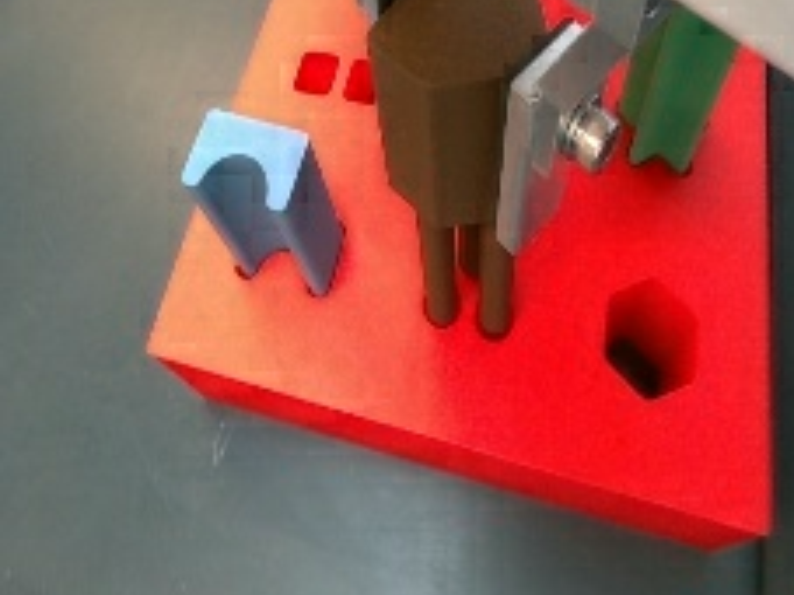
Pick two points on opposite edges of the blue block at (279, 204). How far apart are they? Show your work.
Actual size ≈ 5.3 cm
Endpoints: (184, 178), (336, 220)
Size in pixels = √((336 - 184)² + (220 - 178)²) = 158 px
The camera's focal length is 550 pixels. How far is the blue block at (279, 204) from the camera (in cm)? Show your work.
Depth = focal length · actual size / size in pixels = 550 · 5.3 / 158 = 18.4 cm
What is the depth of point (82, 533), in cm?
24.1
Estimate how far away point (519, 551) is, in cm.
22.5
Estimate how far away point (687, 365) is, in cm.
20.5
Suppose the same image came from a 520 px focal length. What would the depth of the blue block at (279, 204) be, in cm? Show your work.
Depth = focal length · actual size / size in pixels = 520 · 5.3 / 158 = 17.4 cm
